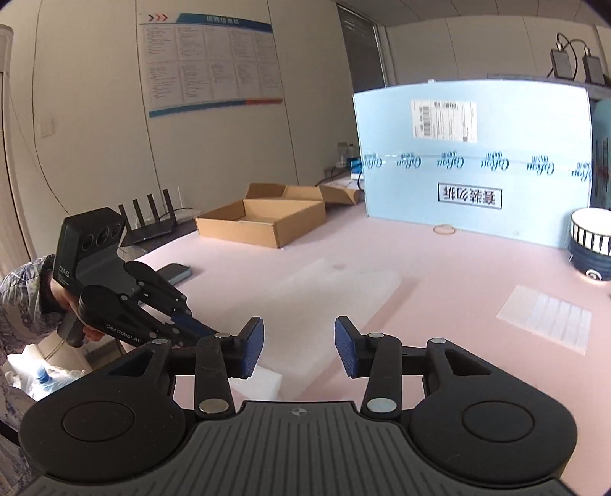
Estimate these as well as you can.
Determine whether the point at <467, 274> or the point at <89, 358> is closer to the camera. -> The point at <467, 274>
For the point at <81, 222> and the point at <165, 356>, whose distance to the camera is larger? -> The point at <81, 222>
Which is at less depth: the point at <319, 59> or the point at <485, 326>? -> The point at <485, 326>
What distance separates the point at <122, 459> from the camera? -> 34 mm
Estimate the true distance between the point at <467, 274> and the point at <485, 326>. -> 115 mm
Between the point at <89, 358> and the point at <81, 222>, how far is it? -> 1639 mm
